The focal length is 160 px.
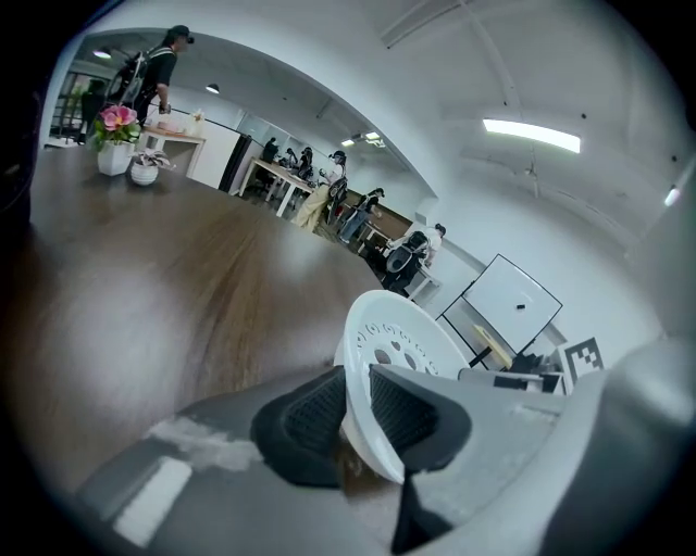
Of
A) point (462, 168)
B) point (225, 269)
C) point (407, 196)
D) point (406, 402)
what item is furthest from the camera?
point (407, 196)

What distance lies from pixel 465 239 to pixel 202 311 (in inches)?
132.84

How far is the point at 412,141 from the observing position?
2180 millimetres

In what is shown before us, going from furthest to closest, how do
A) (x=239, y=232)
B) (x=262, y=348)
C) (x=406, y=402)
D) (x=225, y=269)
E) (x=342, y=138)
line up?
(x=342, y=138)
(x=239, y=232)
(x=225, y=269)
(x=262, y=348)
(x=406, y=402)

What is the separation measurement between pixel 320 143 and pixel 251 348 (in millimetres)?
6484

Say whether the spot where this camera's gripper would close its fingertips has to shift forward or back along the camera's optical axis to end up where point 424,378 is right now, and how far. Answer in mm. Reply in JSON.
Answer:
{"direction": "back", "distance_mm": 29}

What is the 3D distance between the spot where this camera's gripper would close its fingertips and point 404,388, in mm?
41

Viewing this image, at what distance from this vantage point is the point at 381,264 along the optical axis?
10.624 feet

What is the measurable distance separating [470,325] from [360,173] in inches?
235.22

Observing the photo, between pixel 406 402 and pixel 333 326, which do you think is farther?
pixel 333 326

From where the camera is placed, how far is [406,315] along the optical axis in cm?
19.4

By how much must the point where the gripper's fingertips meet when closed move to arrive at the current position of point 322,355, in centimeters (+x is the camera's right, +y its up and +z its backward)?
(-4.4, -2.9, -6.6)

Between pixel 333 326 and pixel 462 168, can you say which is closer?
pixel 333 326

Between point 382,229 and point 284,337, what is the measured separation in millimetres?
4561

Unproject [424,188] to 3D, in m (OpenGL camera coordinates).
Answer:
(1.529, 2.070, -3.109)

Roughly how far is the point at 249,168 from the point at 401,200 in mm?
3623

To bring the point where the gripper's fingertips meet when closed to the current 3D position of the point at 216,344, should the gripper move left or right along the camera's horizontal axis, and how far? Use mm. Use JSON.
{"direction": "left", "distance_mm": 127}

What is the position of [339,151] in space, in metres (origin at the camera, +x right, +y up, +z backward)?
(-0.225, 2.084, -2.167)

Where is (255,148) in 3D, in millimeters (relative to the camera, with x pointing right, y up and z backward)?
(-1580, 2166, -1936)

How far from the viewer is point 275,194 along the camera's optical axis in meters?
3.467

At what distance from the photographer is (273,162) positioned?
3137mm

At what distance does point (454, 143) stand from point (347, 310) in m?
3.996

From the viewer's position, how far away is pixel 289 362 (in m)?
0.147

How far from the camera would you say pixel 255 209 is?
393mm

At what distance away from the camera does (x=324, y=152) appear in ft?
15.356

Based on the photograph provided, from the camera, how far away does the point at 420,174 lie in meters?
2.604

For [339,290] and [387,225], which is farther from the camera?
[387,225]
